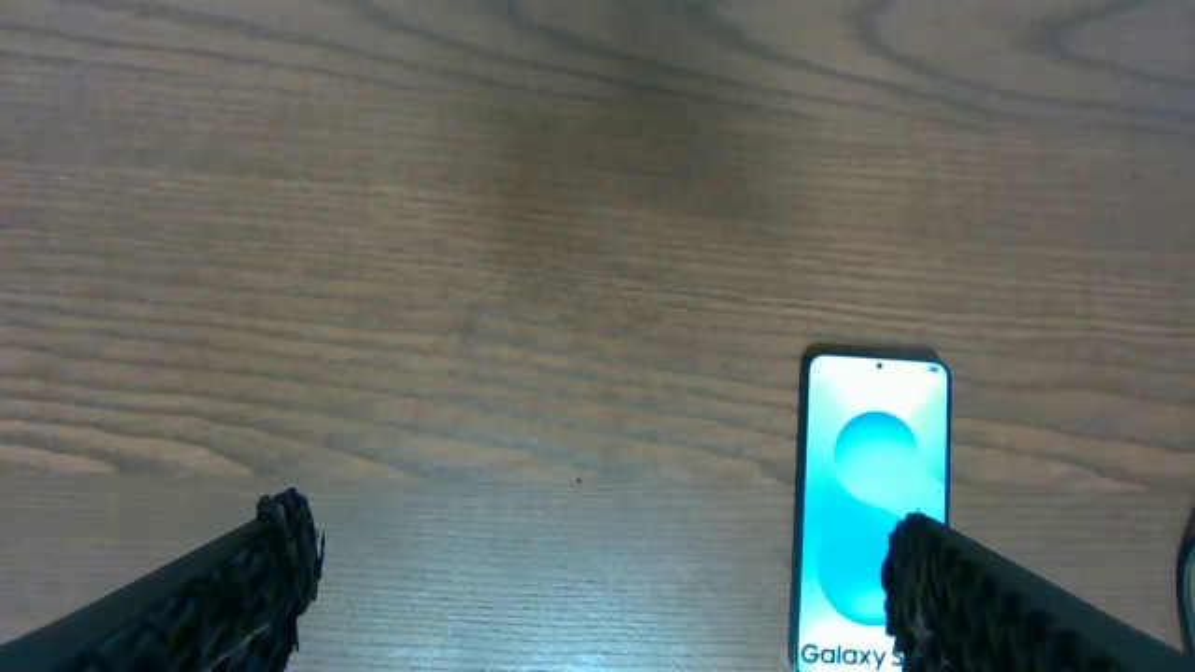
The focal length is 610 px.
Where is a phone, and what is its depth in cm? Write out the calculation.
Location: (872, 428)
Edge pixels: (796, 507), (947, 514)
Span in the image = √((947 − 796)² + (514 − 507)²) = 151 px
Physical span ≈ 7.6 cm
Depth = focal length × physical span / span in the image = 610 × 7.6 / 151 = 30.7 cm
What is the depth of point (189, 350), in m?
0.281
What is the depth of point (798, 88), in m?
0.319
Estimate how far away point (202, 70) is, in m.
0.293
